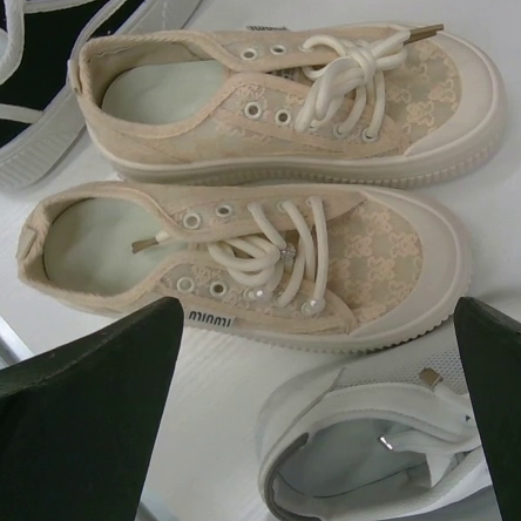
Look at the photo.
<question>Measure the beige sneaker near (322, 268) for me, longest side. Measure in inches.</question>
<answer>It measures roughly 8.8 in.</answer>
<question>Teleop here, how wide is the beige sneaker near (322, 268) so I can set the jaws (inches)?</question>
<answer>Just about 3.0 in.</answer>
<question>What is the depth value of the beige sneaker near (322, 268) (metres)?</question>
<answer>Somewhere near 0.227 m.</answer>
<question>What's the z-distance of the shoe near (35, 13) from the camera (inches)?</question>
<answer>The camera is 9.6 in from the shoe near (35, 13).</answer>
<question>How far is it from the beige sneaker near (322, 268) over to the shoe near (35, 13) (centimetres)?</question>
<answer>That's roughly 20.5 cm.</answer>
